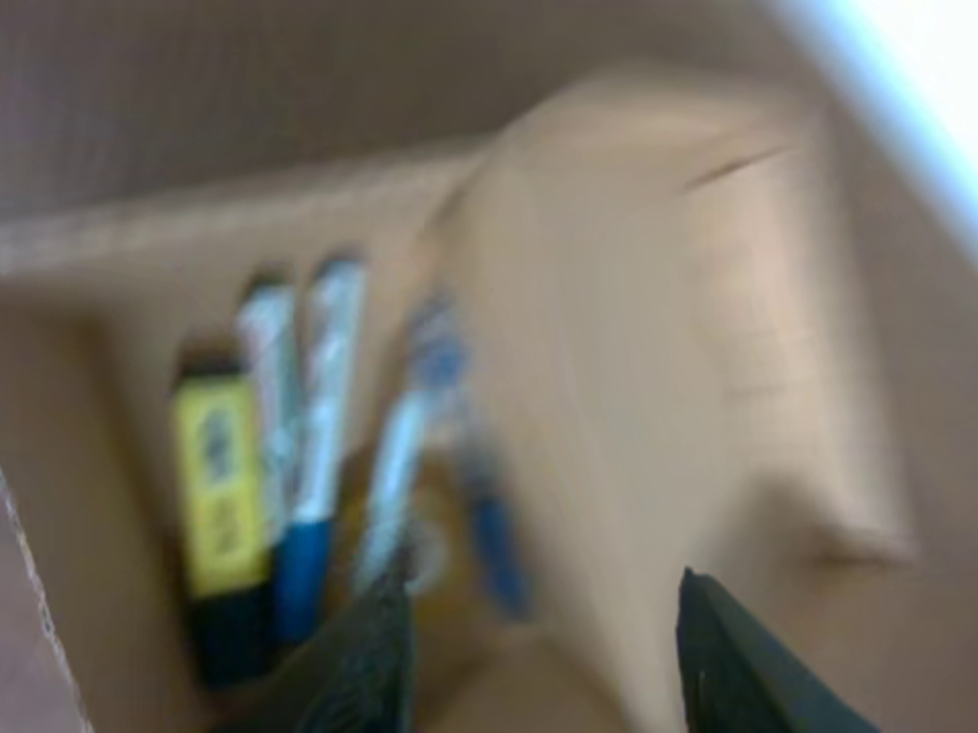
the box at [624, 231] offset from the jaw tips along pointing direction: 16.8 centimetres
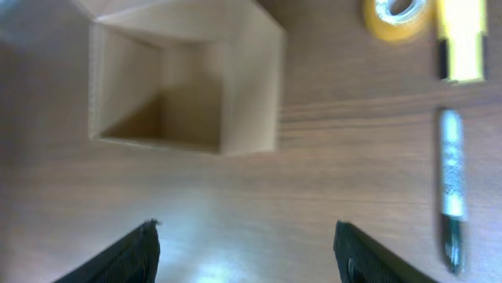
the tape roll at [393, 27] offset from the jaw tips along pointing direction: 16.9 centimetres
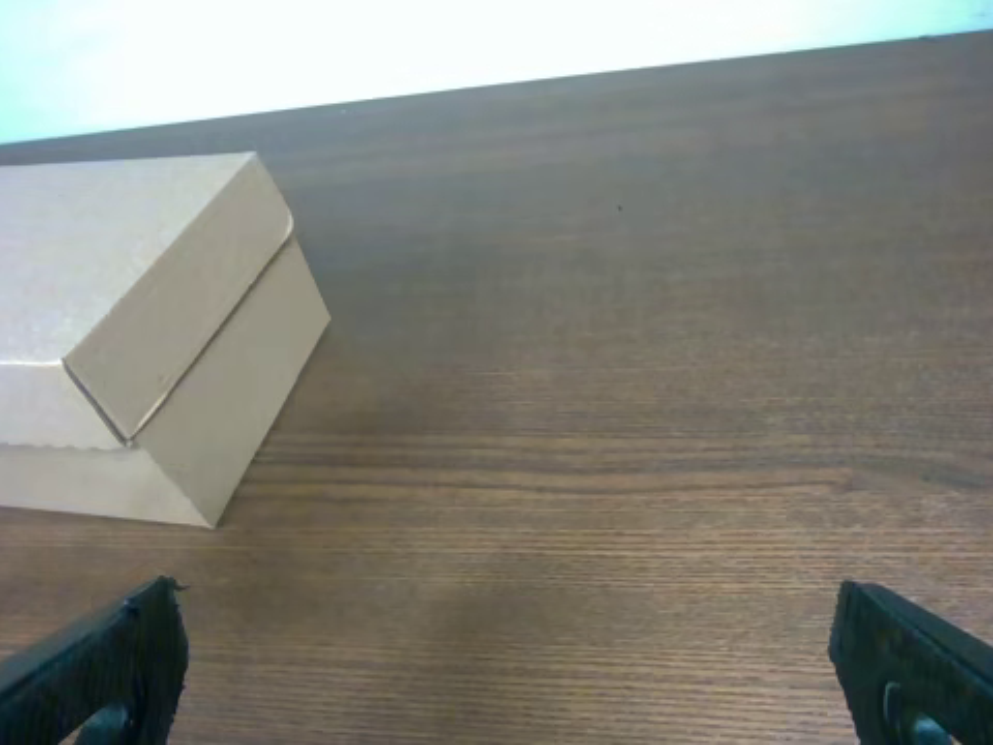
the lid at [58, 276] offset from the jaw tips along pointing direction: 16.4 centimetres
